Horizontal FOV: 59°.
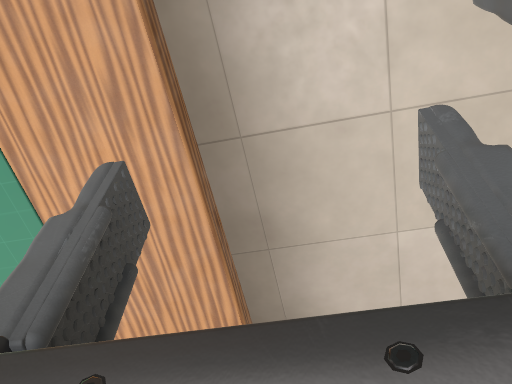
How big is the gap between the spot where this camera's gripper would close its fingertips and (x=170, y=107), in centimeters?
44.8

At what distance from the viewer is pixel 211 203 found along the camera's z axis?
26.97 inches

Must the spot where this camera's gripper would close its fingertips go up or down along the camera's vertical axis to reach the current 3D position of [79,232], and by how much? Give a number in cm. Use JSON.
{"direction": "down", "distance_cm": 1.7}

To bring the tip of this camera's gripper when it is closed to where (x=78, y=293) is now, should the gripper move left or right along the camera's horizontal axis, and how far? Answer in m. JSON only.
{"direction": "left", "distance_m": 0.049}

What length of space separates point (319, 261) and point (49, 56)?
1.27 metres

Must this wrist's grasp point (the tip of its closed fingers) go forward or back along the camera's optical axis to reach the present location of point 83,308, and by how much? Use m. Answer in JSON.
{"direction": "back", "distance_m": 0.041}

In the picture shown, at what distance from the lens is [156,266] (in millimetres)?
721

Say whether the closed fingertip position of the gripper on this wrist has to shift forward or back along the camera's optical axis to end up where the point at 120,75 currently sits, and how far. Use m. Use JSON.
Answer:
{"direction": "forward", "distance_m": 0.400}

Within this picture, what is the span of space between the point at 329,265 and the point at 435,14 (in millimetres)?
892

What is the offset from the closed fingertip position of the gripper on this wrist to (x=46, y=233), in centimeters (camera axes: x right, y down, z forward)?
(-6.1, 1.8, -3.2)

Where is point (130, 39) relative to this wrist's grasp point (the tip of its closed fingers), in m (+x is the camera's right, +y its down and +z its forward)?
(-0.151, -0.170, 0.376)

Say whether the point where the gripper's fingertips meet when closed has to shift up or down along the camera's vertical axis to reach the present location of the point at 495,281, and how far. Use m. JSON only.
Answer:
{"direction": "down", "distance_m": 0.026}

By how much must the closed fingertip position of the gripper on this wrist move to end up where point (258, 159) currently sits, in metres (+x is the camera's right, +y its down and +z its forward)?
(0.002, -0.095, 1.276)

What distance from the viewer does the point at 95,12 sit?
51.4 cm

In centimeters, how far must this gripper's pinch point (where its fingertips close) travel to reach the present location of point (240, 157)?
128.0

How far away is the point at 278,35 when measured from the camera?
122.2cm

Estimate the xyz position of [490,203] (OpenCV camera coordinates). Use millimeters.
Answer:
(49, 2, 95)

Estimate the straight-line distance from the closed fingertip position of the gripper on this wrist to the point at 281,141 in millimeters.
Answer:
1250

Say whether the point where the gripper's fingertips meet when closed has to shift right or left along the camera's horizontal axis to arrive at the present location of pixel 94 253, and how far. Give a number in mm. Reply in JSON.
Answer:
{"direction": "left", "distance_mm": 49}

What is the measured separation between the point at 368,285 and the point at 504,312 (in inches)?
67.78
